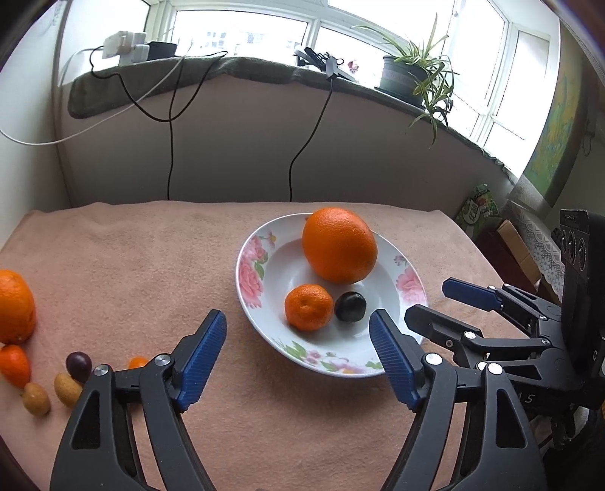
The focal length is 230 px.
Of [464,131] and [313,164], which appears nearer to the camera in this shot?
[313,164]

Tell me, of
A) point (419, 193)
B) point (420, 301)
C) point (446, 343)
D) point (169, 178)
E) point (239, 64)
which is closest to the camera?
point (446, 343)

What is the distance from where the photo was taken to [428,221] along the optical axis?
1.290 feet

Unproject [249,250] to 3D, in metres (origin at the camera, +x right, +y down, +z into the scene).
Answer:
(-0.042, -0.001, 0.199)

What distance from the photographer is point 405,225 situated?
0.356 m

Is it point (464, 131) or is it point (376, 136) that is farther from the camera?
point (464, 131)

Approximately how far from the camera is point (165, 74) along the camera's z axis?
0.241 metres

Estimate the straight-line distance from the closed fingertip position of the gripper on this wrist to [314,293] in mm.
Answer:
42

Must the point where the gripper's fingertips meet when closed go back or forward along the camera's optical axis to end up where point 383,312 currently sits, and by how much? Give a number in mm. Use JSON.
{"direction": "back", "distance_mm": 24}

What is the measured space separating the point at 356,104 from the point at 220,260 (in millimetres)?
382

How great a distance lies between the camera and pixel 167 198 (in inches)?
15.29

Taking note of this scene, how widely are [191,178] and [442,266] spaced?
447mm

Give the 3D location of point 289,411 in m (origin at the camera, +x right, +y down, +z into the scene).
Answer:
(-0.006, 0.111, 0.133)

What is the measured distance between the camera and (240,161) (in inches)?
15.32

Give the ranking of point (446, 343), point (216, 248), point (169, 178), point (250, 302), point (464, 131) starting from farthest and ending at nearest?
point (464, 131) → point (169, 178) → point (216, 248) → point (250, 302) → point (446, 343)

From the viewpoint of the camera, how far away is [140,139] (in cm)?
29.7

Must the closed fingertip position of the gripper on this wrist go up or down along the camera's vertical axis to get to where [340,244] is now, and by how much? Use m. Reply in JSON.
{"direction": "up", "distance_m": 0.041}

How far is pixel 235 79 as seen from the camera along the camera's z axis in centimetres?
28.8

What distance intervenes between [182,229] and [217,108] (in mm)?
222

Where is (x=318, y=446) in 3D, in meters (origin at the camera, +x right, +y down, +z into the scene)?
(0.014, 0.131, 0.114)

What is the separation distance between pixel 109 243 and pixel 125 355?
13.4 centimetres

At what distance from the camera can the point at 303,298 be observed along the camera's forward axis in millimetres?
168

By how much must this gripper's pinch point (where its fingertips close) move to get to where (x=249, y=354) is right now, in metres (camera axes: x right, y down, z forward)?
(-0.037, 0.043, 0.031)

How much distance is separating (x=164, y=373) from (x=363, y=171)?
0.515 meters

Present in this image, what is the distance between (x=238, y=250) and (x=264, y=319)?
0.099 meters

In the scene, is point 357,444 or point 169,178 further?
point 169,178

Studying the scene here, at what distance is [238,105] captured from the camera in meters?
0.320
